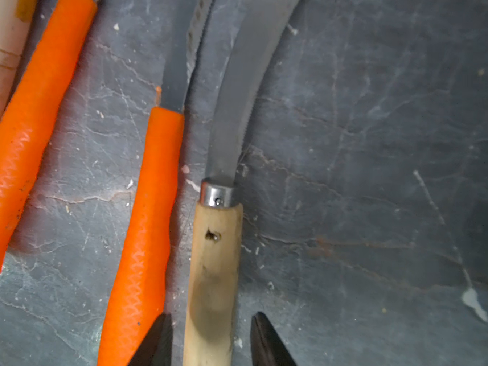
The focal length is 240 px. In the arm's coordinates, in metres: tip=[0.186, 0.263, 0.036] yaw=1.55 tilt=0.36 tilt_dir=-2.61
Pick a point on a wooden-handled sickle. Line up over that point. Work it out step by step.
Wooden-handled sickle: pixel (214, 242)
Spot straight below the gripper: (217, 313)
Error right in the picture ≈ -0.002 m
Error up in the picture ≈ 0.029 m
Picture right, in the arm's axes = (cos(yaw), sin(yaw)) = (cos(1.55), sin(1.55)) = (0.021, 1.000)
Picture up, in the arm's axes = (-sin(yaw), cos(yaw)) = (-1.000, 0.021)
Move = error right × picture right + error up × picture up = -0.002 × (0.021, 1.000) + 0.029 × (-1.000, 0.021) = (-0.029, -0.001) m
Target = tip + move = (0.186, 0.263) + (-0.029, -0.001) = (0.157, 0.262) m
Length of the move = √((-0.029)² + (-0.001)²) = 0.029 m
Lined up before the move (within 0.02 m)? 0.029 ≥ 0.02, so no
